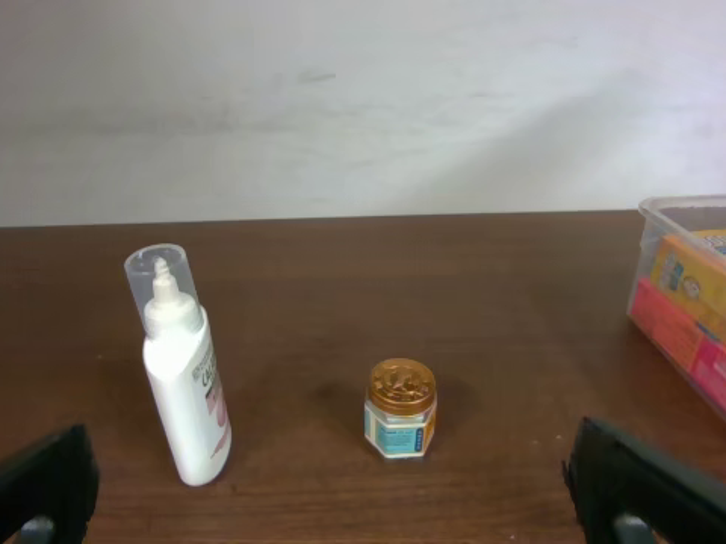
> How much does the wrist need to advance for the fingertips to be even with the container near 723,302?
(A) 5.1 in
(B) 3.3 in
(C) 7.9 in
C
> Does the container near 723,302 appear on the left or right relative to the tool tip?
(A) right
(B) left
A
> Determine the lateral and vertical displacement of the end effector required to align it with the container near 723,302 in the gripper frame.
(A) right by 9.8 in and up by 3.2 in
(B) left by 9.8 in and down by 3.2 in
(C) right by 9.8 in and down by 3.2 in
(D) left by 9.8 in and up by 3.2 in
C
